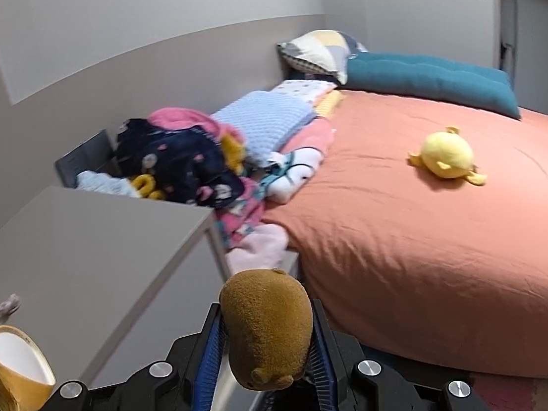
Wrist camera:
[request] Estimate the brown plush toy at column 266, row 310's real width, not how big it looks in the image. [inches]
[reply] 1.2
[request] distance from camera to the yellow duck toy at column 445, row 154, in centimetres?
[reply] 80.1
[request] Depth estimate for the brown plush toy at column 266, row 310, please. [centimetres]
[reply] 10.0
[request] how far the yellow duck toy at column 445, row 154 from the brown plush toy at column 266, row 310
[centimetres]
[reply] 93.8
